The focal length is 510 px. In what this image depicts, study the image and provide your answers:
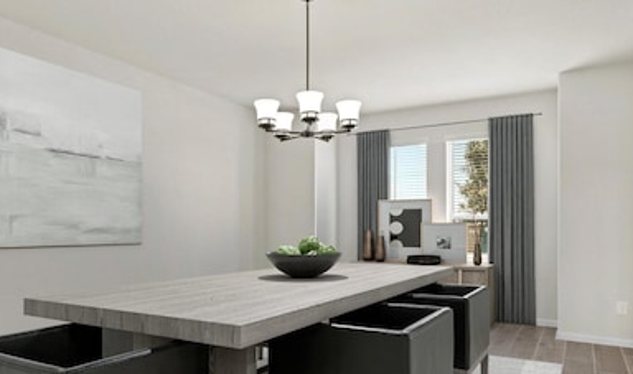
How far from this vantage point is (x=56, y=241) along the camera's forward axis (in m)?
3.69

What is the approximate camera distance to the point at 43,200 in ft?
11.9

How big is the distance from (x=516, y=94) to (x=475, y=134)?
572 mm

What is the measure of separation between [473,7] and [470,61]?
42.3 inches

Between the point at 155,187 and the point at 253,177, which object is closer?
the point at 155,187

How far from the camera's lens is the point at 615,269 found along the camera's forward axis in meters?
4.39

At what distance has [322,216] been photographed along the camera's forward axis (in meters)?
6.04

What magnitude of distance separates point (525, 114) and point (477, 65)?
4.02 feet

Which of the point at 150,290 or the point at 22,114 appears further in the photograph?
the point at 22,114

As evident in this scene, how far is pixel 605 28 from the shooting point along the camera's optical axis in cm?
376

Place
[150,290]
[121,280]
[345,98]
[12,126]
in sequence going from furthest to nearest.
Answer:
1. [345,98]
2. [121,280]
3. [12,126]
4. [150,290]

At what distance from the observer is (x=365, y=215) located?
6130 mm

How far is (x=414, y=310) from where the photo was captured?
2210 millimetres

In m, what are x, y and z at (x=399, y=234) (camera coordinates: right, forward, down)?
(0.98, 5.96, 0.58)

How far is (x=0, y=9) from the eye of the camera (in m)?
3.37

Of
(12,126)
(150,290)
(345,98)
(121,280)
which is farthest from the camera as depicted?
(345,98)

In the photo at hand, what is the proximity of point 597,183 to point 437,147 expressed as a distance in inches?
71.6

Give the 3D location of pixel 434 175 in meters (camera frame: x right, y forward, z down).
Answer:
(1.36, 5.91, -0.12)

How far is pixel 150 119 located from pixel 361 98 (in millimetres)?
2195

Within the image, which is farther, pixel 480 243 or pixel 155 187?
pixel 480 243

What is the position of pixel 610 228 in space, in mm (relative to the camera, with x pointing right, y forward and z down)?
(2556, 4441, 369)

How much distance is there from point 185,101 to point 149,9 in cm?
171

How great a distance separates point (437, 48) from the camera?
162 inches
